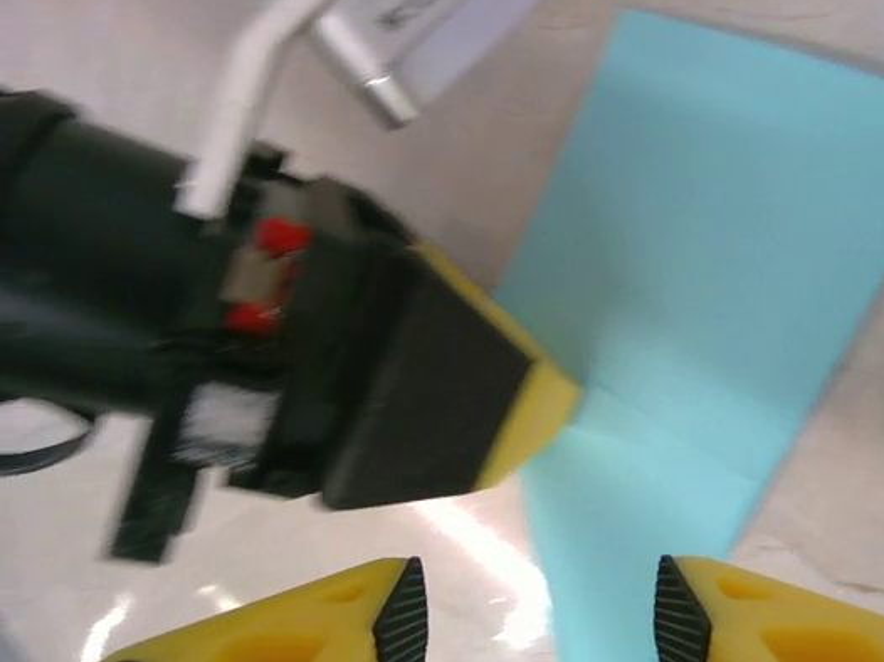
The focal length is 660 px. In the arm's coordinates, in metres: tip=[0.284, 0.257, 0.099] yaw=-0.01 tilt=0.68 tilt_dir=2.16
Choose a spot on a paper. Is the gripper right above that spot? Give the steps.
Paper: pixel (745, 183)
Going straight down, the gripper lands at: (680, 500)
Error right in the picture ≈ 0.019 m
Error up in the picture ≈ 0.082 m
Picture right, in the arm's axes = (cos(yaw), sin(yaw)) = (cos(-0.01), sin(-0.01)) = (1.000, -0.010)
Picture up, in the arm's axes = (-sin(yaw), cos(yaw)) = (0.010, 1.000)
Move = error right * picture right + error up * picture up = 0.019 * (1.000, -0.010) + 0.082 * (0.010, 1.000) = (0.020, 0.082) m
Goal = tip + move = (0.284, 0.257) + (0.020, 0.082) = (0.304, 0.339) m
Distance to move = sqrt(0.020^2 + 0.082^2) = 0.084 m
Lined up (within 0.02 m)? 0.084 >= 0.02, so no
